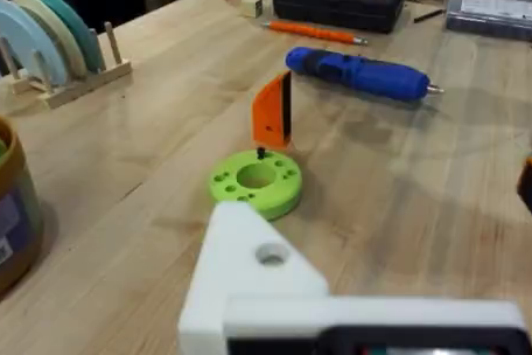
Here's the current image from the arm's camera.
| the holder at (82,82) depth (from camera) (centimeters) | 54 |
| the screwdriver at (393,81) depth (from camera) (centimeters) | 55 |
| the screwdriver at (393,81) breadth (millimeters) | 42 |
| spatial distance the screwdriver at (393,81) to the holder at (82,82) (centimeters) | 40 |
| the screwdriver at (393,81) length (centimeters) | 22 |
